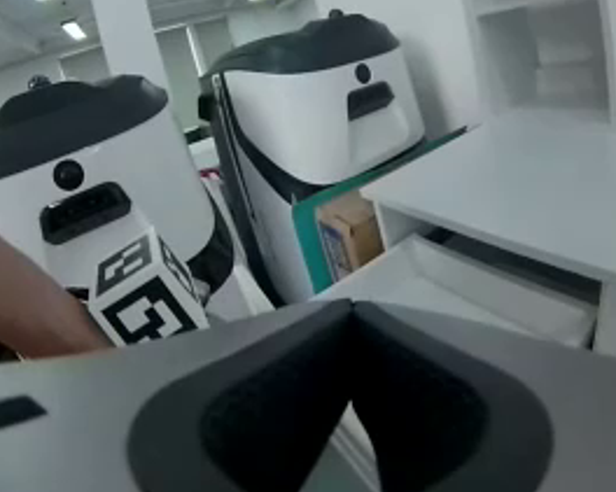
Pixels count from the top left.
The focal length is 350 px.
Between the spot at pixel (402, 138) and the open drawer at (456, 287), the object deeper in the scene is the spot at pixel (402, 138).
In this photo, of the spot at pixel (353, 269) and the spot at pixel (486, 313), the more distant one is the spot at pixel (353, 269).
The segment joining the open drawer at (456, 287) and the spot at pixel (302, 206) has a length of 0.355 m.
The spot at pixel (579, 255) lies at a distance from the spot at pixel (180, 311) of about 0.352 m.
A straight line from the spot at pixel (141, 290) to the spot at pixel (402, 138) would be 0.849 m long.
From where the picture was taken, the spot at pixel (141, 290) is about 0.250 m away.
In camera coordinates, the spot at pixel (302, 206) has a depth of 0.762 m.
